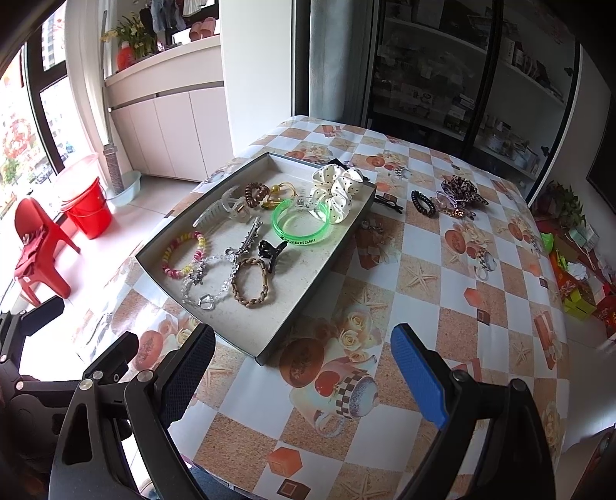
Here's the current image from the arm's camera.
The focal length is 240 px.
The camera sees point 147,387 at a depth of 6 centimetres.
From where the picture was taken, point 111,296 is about 25 centimetres away.
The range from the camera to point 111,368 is 9 centimetres.
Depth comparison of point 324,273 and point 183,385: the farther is point 324,273.
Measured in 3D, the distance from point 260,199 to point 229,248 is 9 centimetres.
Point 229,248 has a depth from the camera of 29 centimetres.
